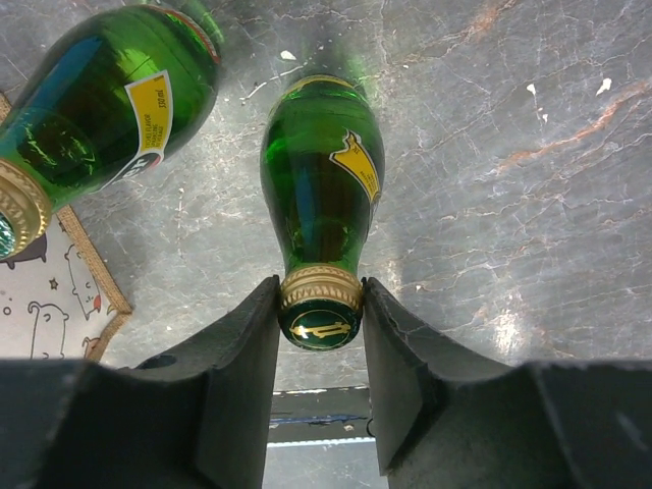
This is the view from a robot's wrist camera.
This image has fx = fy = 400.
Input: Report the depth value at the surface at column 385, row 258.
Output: About 34.8 centimetres
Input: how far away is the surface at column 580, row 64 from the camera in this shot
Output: About 25.1 centimetres
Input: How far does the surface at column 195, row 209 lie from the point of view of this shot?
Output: About 31.9 centimetres
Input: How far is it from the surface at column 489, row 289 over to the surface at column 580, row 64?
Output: About 19.7 centimetres
